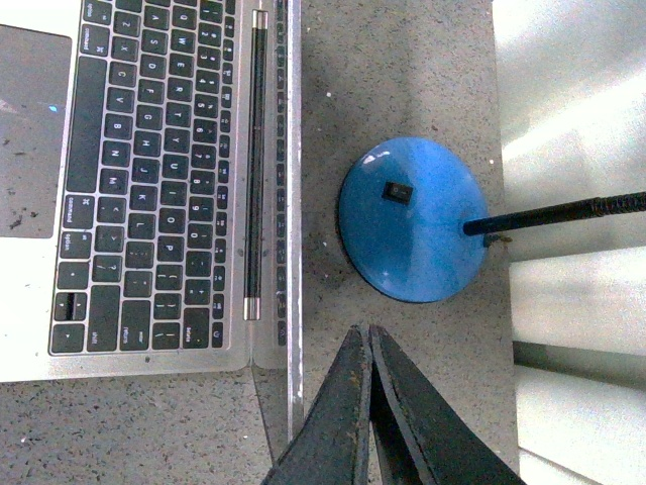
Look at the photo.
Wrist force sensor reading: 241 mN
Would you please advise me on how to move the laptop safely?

Close it gently and support it from underneath, without pulling on the screen.

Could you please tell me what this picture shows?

An open laptop and a round blue base with a black stem rest on a grey surface, with pale rounded shapes to the right and a dark gripper at the bottom.

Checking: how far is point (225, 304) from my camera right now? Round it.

28 cm from the camera.

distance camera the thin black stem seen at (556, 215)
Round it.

24 cm.

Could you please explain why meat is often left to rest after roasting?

Resting helps the meat hold on to its juices when it is cut.

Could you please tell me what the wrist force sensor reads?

It reads 241 mN.

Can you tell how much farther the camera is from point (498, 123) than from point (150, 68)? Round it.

Point (498, 123) sits 11 cm further back.

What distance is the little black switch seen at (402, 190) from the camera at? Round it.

Close to 30 cm.

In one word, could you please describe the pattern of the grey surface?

Speckled

